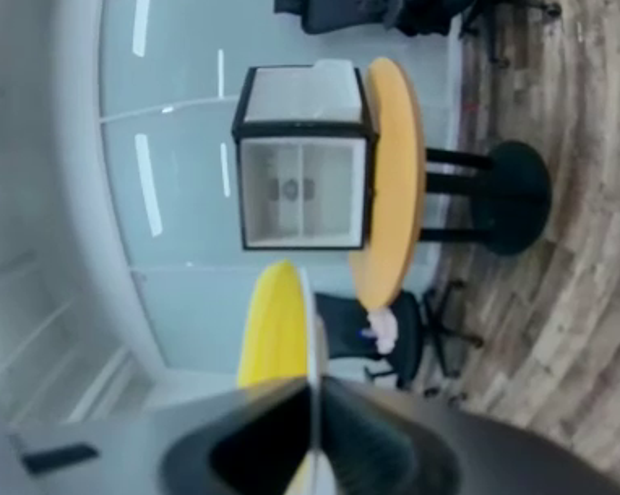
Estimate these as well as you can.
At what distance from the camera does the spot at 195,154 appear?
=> Approximately 1.38 meters.
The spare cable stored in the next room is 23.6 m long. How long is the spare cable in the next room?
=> The spare cable is 23.6 m long.
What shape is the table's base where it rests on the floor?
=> The base is round, like a flat disc.
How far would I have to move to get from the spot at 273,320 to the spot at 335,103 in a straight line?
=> Approximately 0.76 meters.
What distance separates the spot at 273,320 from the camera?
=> Approximately 0.15 meters.
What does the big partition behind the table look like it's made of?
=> Glass panels
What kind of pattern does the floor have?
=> Wood-grain planks
